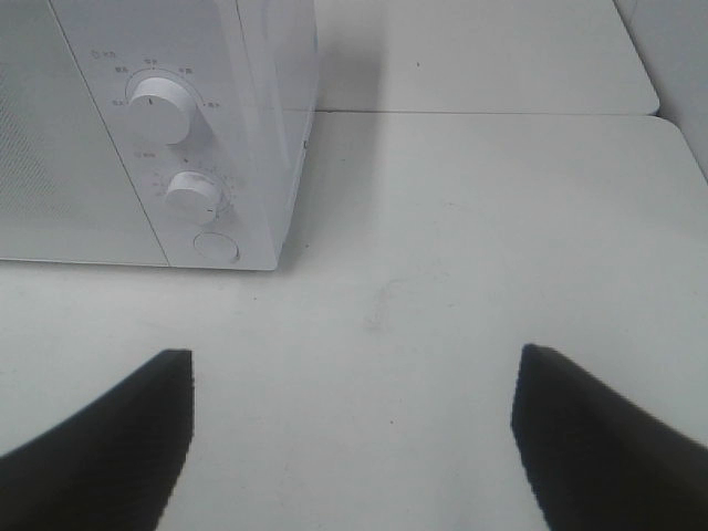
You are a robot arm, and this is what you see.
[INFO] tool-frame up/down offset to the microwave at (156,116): Up by 2.5 cm.
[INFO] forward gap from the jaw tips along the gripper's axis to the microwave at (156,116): 23.4 cm.
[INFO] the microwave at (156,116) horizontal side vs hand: Left.
